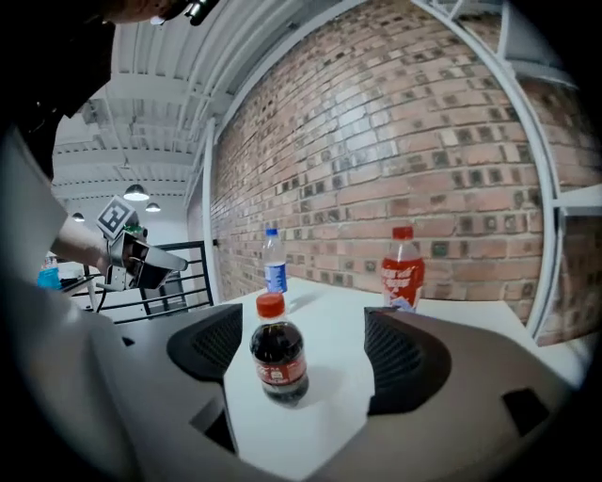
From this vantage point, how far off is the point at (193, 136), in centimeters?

158.0 cm

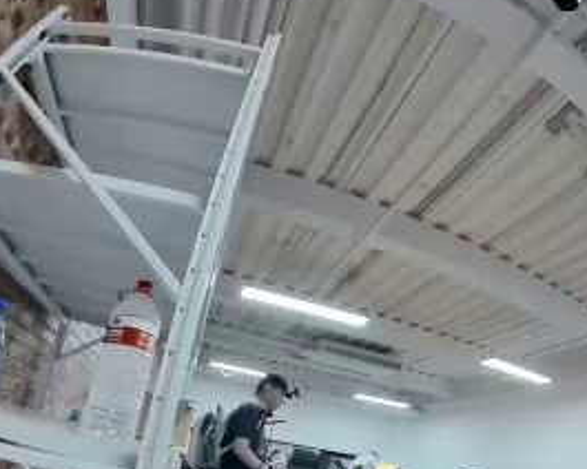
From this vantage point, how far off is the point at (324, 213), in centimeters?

249.5 cm

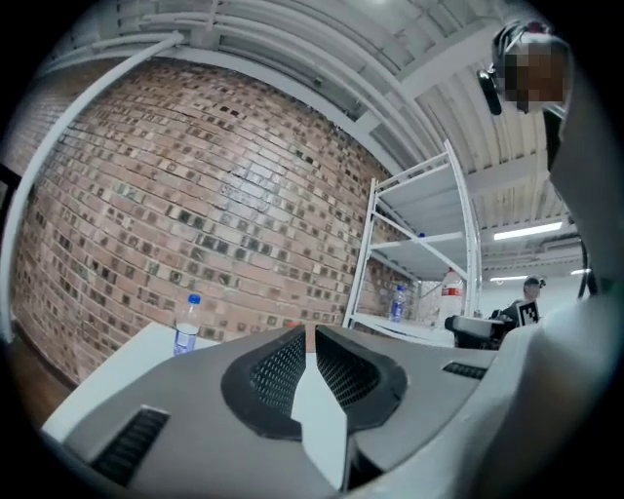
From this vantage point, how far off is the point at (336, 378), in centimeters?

7.1 cm

